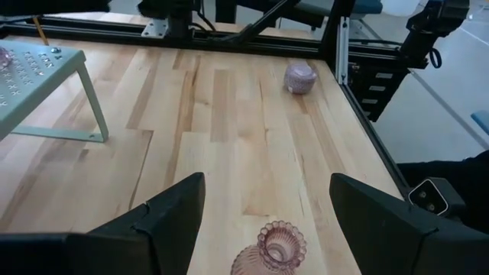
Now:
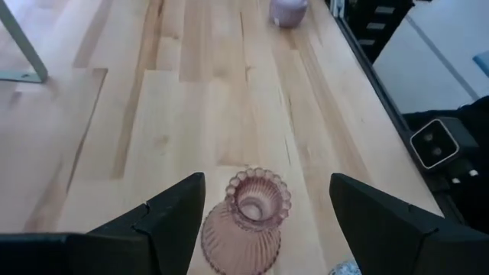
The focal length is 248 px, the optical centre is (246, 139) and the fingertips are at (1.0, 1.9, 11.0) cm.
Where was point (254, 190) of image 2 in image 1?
[277, 238]
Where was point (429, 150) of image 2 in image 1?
[425, 205]
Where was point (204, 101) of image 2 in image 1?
[231, 158]
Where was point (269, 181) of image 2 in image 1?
[289, 231]
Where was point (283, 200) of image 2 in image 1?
[300, 246]
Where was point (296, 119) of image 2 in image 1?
[308, 176]
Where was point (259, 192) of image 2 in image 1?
[281, 240]
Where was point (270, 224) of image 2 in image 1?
[291, 264]
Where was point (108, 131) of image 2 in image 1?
[154, 183]
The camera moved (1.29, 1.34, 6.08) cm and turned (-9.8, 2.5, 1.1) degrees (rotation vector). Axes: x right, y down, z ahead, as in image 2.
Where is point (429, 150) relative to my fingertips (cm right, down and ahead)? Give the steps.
In image 1: (425, 205)
Lens distortion: small
Without the rotation = (425, 205) rotated by (9.8, -2.5, -1.1) degrees = (405, 157)
Disparity in x = 405 - 429 = -24 px
Pixels from centre = 405 - 246 = 159 px
Depth = (focal length * move right - pixels from centre * move ahead) / disparity = (248 * 1.29 - 159 * 6.08) / (-24) = (319.92 - 966.72) / (-24) = -646.8 / (-24) = 26.9 cm
Right of the camera: about 20.1 cm
Down from the camera: about 1.1 cm
From the fingertips = (right, down, depth) - fingertips = (20.1, 1.1, 26.9) - (1.0, 1.9, 11.0) = (19.1, -0.8, 15.9) cm
Would the fingertips close on that exact spot? no
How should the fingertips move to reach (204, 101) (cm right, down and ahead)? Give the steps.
In image 1: (231, 158)
Lens distortion: small
Without the rotation = (231, 158) rotated by (9.8, -2.5, -1.1) degrees = (220, 116)
Disparity in x = 220 - 204 = 16 px
Pixels from centre = 220 - 246 = -26 px
Depth = (focal length * move right - pixels from centre * move ahead) / disparity = (248 * 1.29 - (-26) * 6.08) / 16 = (319.92 - (-158.08)) / 16 = 478 / 16 = 29.9 cm
Right of the camera = (x - centre x) * depth / focal length = (204 - 246) * 29.9 / 248 = -5.1 cm
Down from the camera = (y - centre y) * depth / focal length = (101 - 139) * 29.9 / 248 = -4.6 cm
From the fingertips = (right, down, depth) - fingertips = (-5.1, -4.6, 29.9) - (1.0, 1.9, 11.0) = (-6.1, -6.5, 18.9) cm
Would the fingertips close on that exact spot? no
